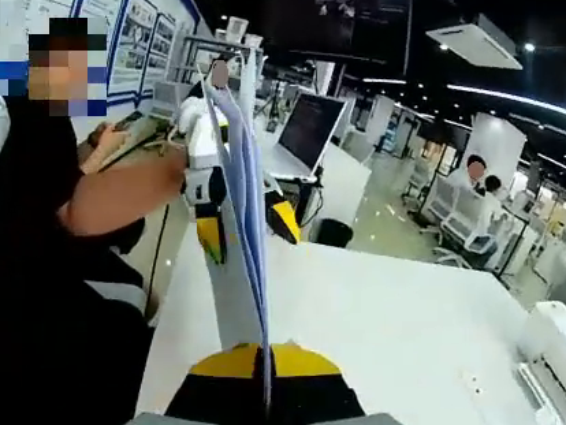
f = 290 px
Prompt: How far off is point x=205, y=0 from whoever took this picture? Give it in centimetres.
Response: 405.3 centimetres

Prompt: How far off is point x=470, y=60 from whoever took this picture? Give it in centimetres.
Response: 275.7 centimetres

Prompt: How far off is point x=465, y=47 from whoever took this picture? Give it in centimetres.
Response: 246.1 centimetres

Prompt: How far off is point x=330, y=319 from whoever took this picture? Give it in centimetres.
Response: 51.8 centimetres

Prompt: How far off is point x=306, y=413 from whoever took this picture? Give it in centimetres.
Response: 6.2 centimetres

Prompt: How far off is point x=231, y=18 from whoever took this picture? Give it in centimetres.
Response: 406.8 centimetres

